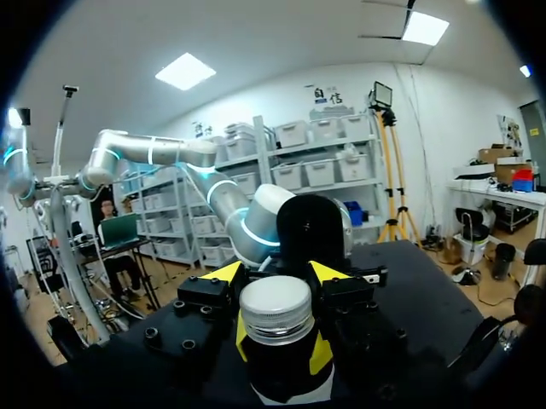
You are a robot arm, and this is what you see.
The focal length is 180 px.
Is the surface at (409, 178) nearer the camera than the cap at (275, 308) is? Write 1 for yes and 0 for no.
0
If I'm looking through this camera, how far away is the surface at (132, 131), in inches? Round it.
100
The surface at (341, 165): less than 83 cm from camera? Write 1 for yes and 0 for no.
0
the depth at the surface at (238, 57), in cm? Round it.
151
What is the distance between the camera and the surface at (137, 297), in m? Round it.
1.35
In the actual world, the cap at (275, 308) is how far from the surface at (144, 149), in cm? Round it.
61
